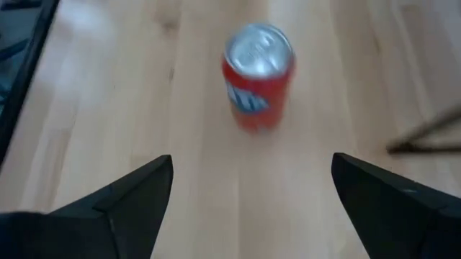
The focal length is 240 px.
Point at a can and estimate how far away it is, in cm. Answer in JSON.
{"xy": [258, 60], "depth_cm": 18.5}
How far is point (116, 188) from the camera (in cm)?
7.2
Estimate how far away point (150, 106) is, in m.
0.33
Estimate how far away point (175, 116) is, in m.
0.32
